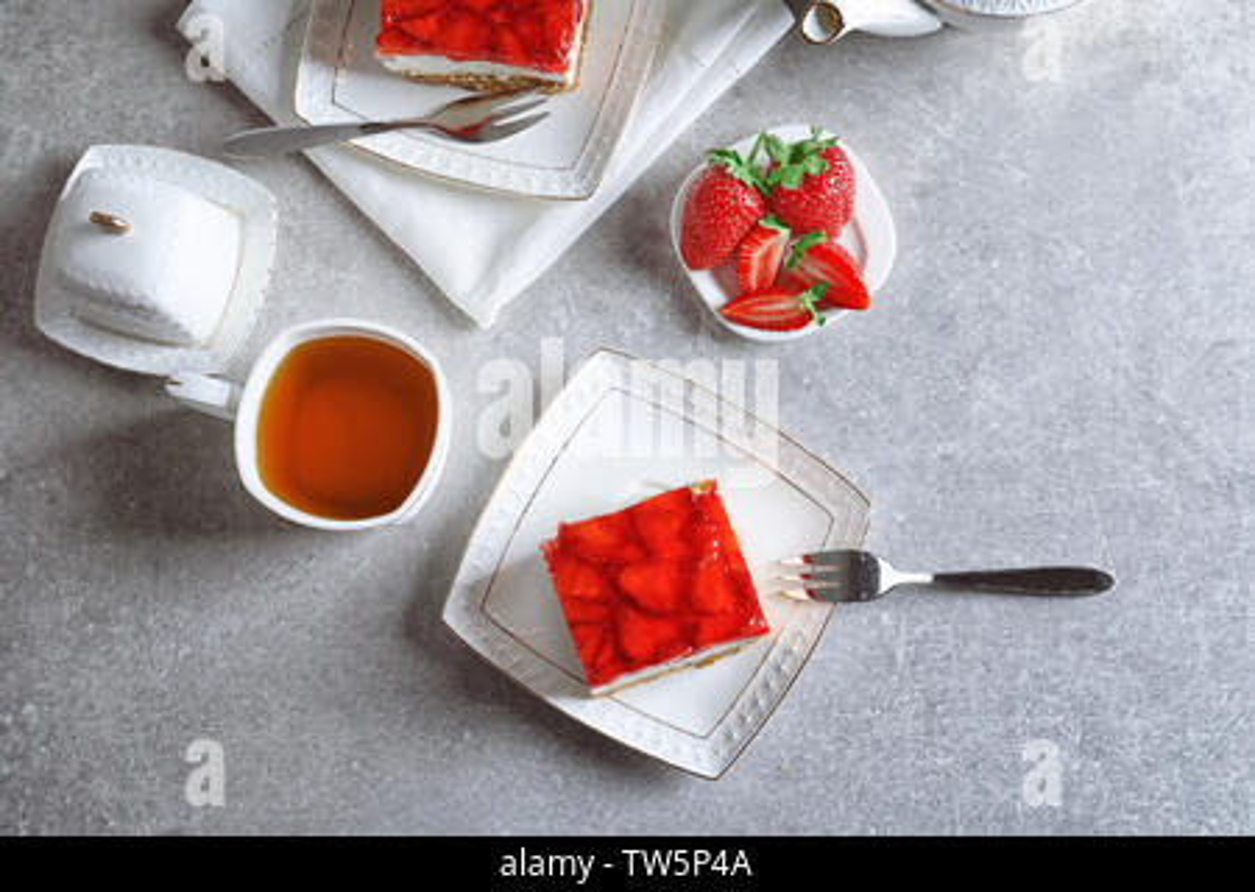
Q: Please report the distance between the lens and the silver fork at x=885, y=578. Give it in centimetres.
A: 67.7 centimetres.
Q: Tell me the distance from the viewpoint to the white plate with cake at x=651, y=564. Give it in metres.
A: 0.643 metres.
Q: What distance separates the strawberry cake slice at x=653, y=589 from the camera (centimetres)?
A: 64.1 centimetres.
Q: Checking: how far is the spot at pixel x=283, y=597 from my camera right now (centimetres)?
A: 68.8 centimetres.
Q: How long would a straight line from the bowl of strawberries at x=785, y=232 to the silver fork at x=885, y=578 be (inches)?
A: 6.6 inches.
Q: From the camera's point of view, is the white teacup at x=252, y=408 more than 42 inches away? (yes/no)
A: No.
